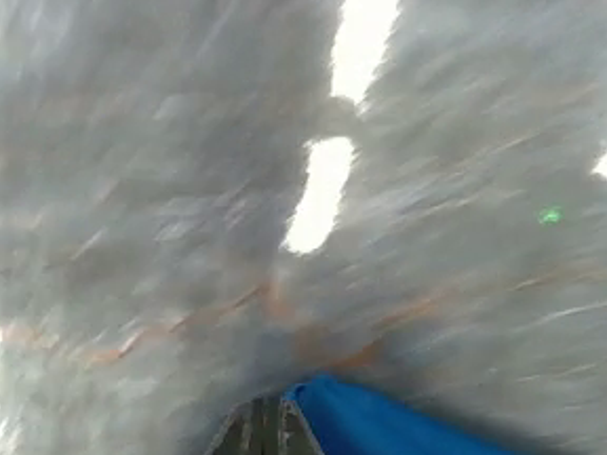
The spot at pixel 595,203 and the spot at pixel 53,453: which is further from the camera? The spot at pixel 53,453.
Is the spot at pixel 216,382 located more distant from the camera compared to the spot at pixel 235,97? Yes.
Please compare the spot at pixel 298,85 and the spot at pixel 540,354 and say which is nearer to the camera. The spot at pixel 298,85.
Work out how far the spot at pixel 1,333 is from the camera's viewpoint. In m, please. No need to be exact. About 0.15m.
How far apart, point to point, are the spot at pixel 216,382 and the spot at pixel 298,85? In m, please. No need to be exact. About 0.07m.
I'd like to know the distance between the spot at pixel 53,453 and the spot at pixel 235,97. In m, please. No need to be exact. About 0.09m.
